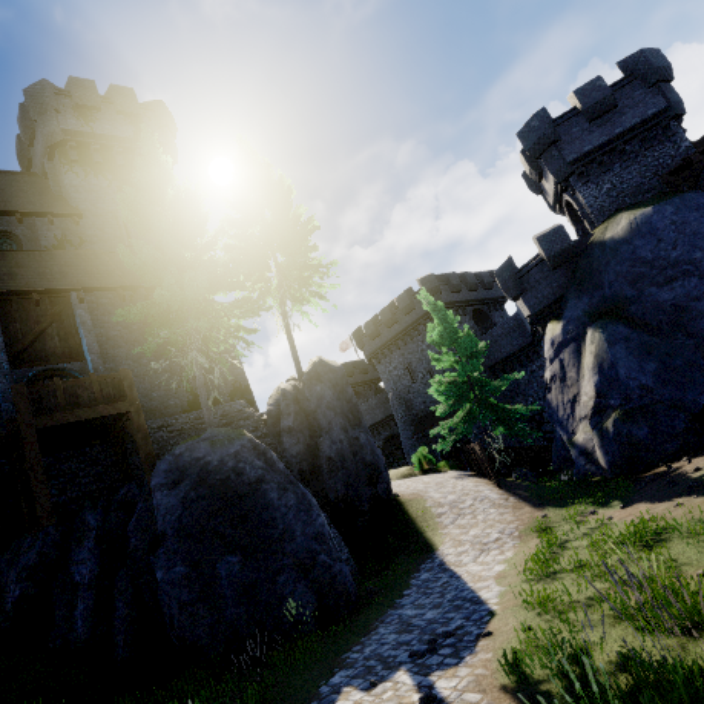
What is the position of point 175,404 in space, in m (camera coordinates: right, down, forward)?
(-7.05, 2.09, 18.88)

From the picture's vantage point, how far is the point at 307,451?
19.2 meters

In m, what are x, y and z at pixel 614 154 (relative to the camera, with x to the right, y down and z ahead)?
(13.05, -9.91, 26.58)

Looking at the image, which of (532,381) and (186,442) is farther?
(532,381)

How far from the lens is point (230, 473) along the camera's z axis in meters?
13.6

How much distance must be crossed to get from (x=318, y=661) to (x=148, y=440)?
7.80 metres

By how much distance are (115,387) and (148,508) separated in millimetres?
3865

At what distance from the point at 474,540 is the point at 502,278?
17216 millimetres

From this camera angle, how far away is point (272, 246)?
22.1 m

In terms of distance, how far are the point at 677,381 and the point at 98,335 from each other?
21.8 metres

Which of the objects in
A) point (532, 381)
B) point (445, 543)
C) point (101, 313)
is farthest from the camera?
point (532, 381)

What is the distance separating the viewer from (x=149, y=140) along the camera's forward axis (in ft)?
64.1

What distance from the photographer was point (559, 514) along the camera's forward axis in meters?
16.2

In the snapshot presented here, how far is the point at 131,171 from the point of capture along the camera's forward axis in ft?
87.1

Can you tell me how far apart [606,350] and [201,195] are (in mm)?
17621

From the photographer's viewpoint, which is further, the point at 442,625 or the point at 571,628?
the point at 442,625

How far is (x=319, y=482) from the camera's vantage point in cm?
1950

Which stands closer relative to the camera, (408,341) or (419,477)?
(419,477)

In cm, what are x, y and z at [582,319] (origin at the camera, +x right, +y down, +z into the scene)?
(1051, -144, 2402)

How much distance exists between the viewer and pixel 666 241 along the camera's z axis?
861 inches

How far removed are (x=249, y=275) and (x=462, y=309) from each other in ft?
91.0

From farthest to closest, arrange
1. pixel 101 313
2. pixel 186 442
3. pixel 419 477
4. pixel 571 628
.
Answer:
1. pixel 419 477
2. pixel 101 313
3. pixel 186 442
4. pixel 571 628

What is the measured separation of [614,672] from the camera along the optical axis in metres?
6.33
